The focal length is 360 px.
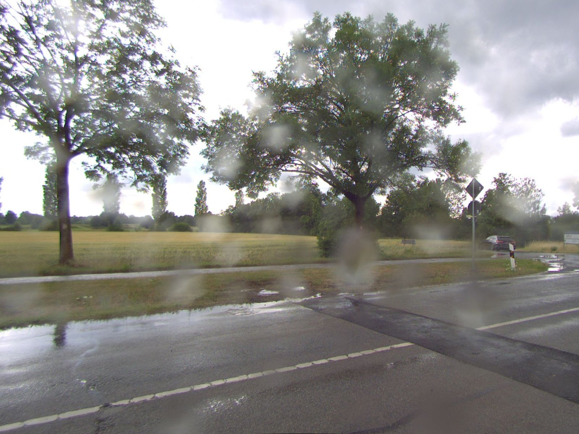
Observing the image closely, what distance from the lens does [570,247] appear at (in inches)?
1148

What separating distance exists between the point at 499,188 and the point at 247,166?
4921 centimetres

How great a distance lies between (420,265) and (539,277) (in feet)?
14.5

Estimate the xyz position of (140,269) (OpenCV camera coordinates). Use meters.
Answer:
(-5.37, 1.83, 13.11)

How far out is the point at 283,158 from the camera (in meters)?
18.2

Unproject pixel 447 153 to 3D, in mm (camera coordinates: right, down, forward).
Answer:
(8930, -3438, 19821)

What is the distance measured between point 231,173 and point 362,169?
7.14 m

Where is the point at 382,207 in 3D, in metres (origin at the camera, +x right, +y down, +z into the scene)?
(19.34, -1.86, 73.45)

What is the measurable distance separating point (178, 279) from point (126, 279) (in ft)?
4.64

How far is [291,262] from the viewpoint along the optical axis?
15.9 m

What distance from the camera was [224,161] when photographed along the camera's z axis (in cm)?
1845

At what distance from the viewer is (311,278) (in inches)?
417

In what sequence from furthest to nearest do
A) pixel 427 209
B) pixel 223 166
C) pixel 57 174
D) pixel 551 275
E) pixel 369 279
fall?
pixel 427 209
pixel 223 166
pixel 57 174
pixel 551 275
pixel 369 279

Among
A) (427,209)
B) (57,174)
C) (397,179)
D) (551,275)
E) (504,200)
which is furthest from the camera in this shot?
(427,209)

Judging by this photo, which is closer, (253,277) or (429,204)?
(253,277)

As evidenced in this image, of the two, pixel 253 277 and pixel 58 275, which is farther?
pixel 58 275

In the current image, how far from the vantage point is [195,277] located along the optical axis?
10.4m

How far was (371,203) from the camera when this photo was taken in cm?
7599

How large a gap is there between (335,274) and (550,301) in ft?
19.2

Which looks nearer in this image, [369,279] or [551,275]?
[369,279]

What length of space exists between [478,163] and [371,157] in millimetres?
5572

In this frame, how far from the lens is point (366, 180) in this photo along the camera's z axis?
63.5 feet

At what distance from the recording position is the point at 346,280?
405 inches
